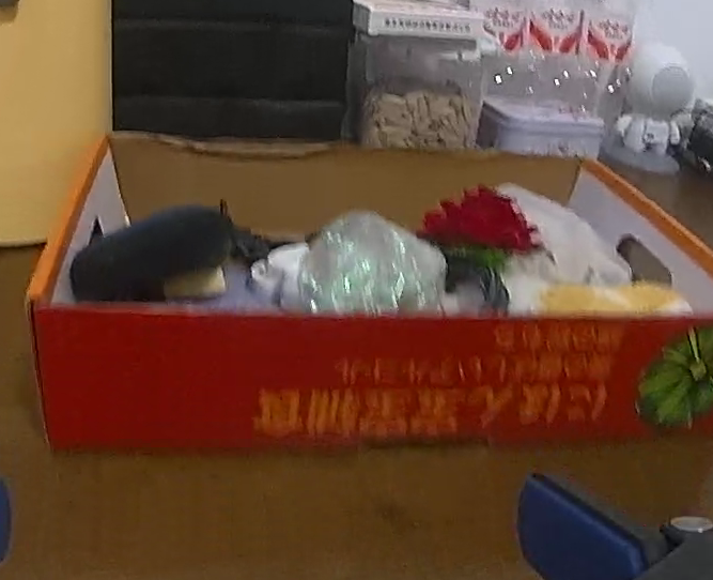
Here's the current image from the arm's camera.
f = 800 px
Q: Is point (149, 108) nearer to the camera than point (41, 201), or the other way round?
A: point (41, 201)
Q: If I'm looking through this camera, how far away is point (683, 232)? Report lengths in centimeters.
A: 41.8 centimetres
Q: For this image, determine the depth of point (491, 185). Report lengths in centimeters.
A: 53.3 centimetres
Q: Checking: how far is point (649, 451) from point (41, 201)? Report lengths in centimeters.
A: 38.0 centimetres
